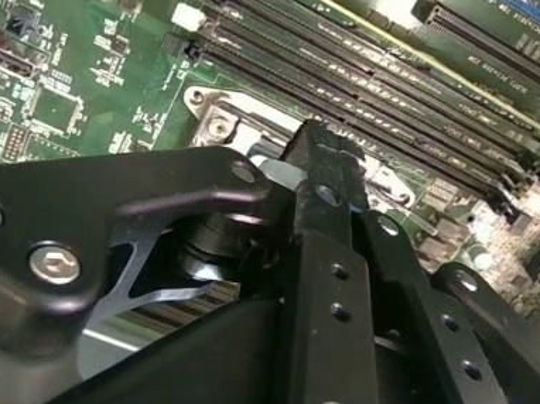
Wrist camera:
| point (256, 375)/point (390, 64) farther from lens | point (390, 64) |
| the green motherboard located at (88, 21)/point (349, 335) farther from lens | green motherboard located at (88, 21) |
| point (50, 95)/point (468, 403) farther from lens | point (50, 95) |
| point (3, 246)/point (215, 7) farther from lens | point (215, 7) |
